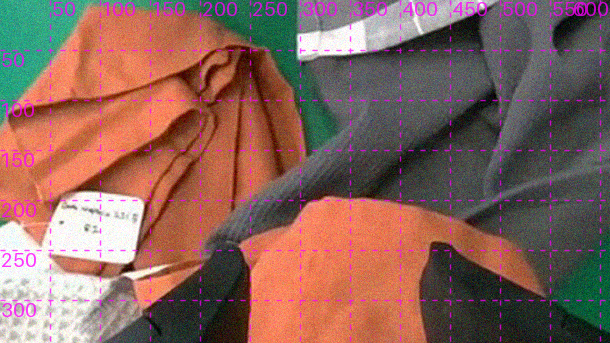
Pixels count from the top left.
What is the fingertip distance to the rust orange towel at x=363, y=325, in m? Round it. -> 0.08 m.
